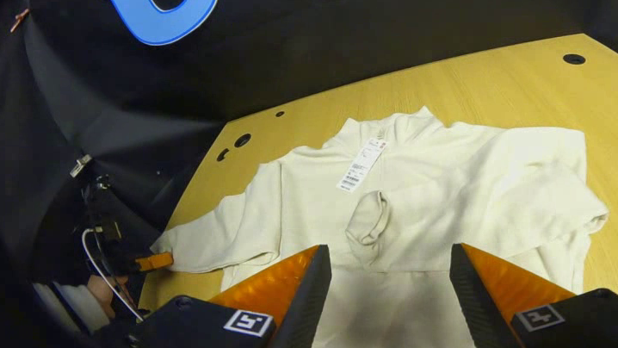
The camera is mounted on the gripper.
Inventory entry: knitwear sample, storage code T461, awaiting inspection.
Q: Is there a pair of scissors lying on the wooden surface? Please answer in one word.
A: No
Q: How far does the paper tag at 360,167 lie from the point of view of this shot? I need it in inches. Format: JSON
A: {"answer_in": 17.8}
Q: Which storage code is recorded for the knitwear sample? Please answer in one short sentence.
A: The recorded storage code is T461.
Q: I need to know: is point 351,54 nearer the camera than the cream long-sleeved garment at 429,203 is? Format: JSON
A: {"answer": false}
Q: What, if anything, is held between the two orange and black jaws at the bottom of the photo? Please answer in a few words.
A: Nothing appears to be held.
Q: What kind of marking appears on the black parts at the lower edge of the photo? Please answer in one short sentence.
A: Each one bears a square black-and-white marker.
